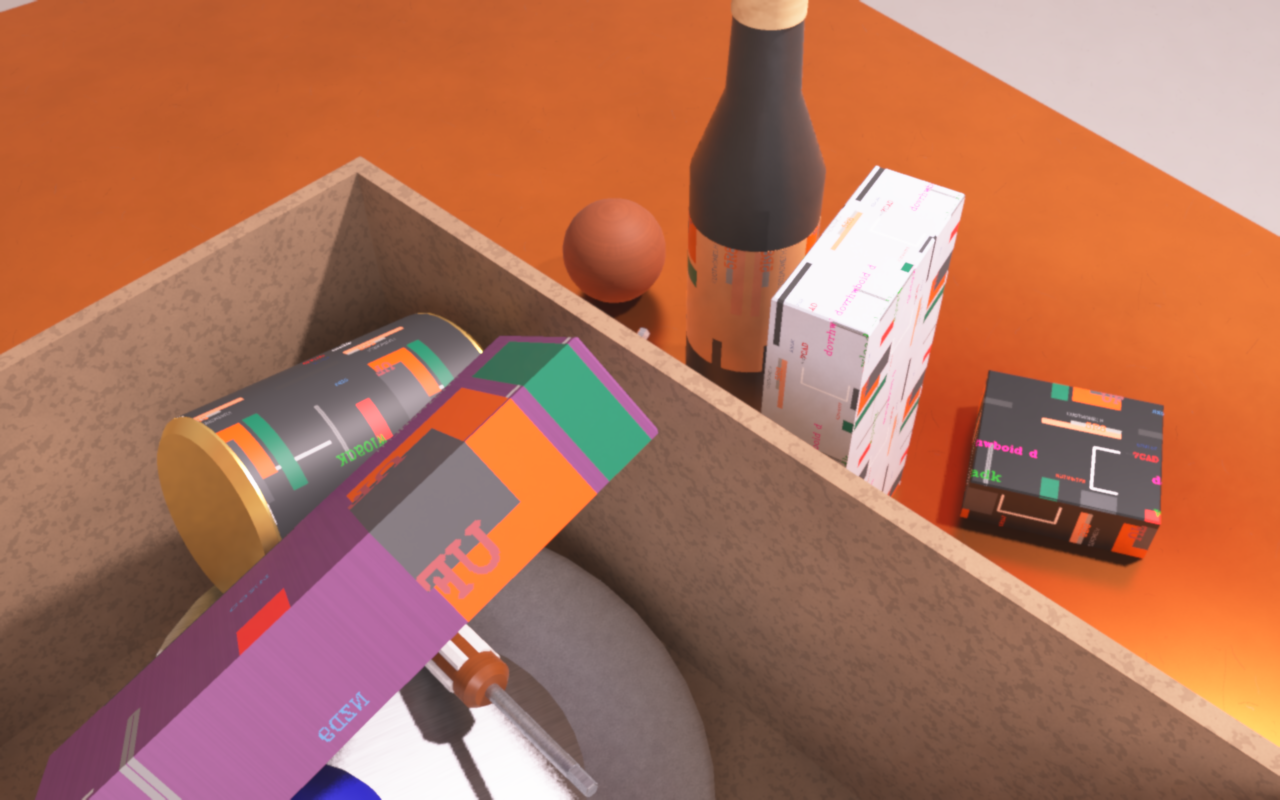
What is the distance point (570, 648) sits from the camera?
48.3cm

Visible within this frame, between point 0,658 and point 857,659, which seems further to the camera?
point 0,658

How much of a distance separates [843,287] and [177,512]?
248 millimetres

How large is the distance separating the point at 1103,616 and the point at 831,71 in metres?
0.448

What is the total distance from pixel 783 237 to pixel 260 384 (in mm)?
232

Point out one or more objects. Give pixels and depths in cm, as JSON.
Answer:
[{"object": "ball", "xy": [614, 250], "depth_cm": 64.4}, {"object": "screwdriver", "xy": [487, 686], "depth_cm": 43.4}]

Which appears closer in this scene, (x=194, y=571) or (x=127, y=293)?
(x=127, y=293)

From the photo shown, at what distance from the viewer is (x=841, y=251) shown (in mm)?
443

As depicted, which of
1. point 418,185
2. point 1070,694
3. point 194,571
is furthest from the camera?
point 418,185

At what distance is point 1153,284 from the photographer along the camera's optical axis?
0.690 meters

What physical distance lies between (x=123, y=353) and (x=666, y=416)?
201mm

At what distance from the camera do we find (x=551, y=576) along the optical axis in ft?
1.621

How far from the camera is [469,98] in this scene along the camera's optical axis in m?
0.827

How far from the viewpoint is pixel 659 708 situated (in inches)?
18.45

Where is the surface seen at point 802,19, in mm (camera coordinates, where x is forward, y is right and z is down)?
(478, 64, -149)

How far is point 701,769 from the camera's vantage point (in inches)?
17.77

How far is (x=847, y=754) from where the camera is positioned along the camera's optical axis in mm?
468

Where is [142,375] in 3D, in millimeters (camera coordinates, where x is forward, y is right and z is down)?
(459, -187, -9)
